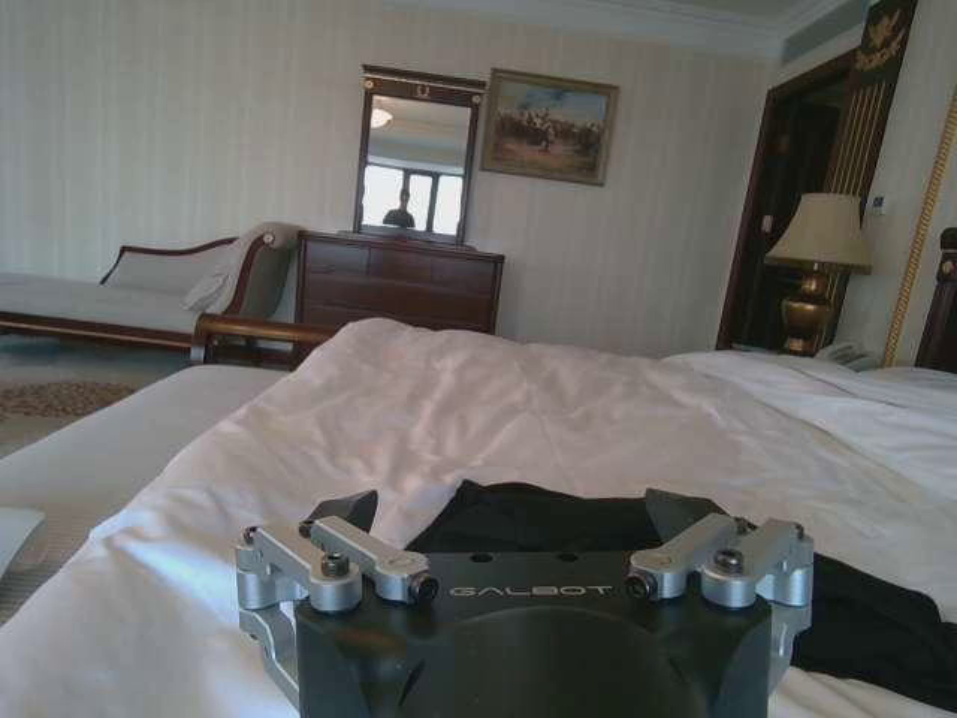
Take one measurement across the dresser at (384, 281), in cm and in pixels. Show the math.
Physical size ≈ 111.7 cm
Opposite edges: (298, 278), (499, 286)
Size in pixels = sqrt((499 - 298)^2 + (286 - 278)^2) = 201 px
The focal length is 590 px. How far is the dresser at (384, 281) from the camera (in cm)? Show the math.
Depth = focal length * physical size / size in pixels = 590 * 111.7 / 201 = 327.9 cm
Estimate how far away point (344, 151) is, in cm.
357.3
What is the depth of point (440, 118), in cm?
353.6
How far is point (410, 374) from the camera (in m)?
1.23
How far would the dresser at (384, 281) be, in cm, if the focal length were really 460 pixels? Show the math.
Depth = focal length * physical size / size in pixels = 460 * 111.7 / 201 = 255.6 cm
